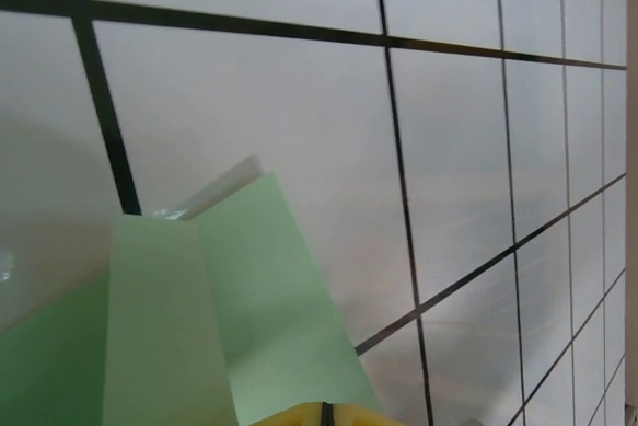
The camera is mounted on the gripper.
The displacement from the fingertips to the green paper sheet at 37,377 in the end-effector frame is 5.4 centimetres left, 1.8 centimetres up and 0.7 centimetres back.
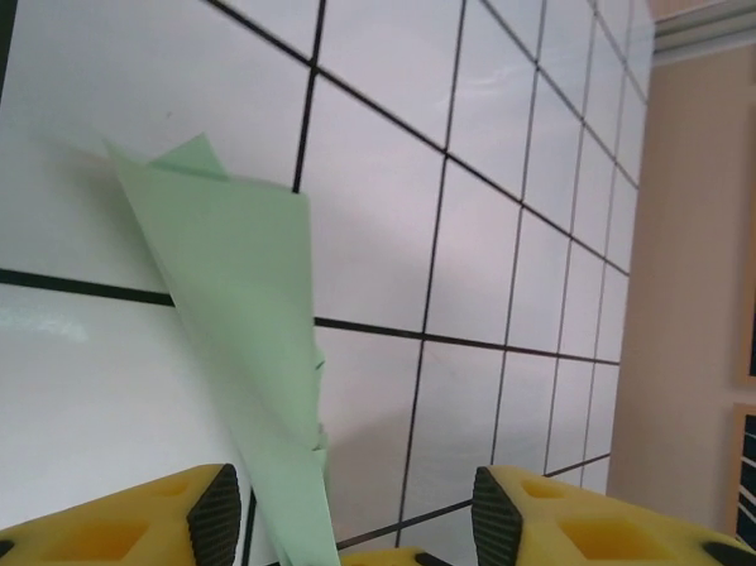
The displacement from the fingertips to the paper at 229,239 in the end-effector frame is 4.4 centimetres left, 1.6 centimetres up and 9.8 centimetres forward.
